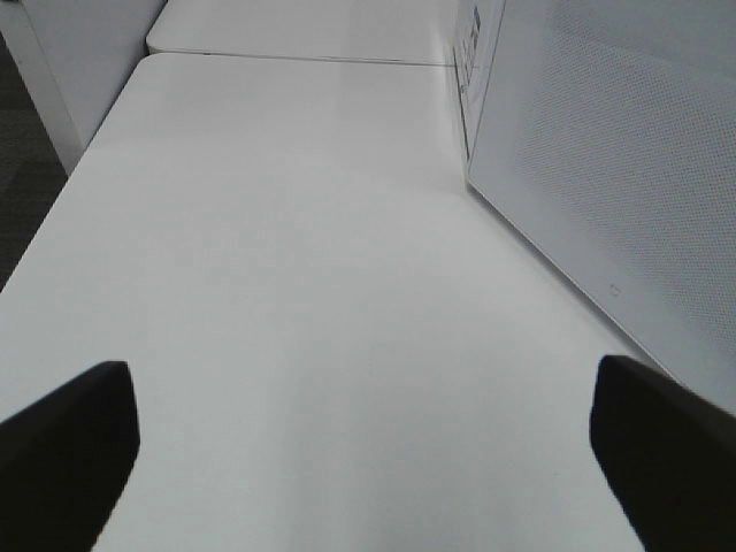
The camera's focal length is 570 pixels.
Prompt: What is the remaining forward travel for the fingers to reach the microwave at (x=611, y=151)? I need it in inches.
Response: About 10.8 inches, forward only.

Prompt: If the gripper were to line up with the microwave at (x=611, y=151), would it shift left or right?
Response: My answer: right.

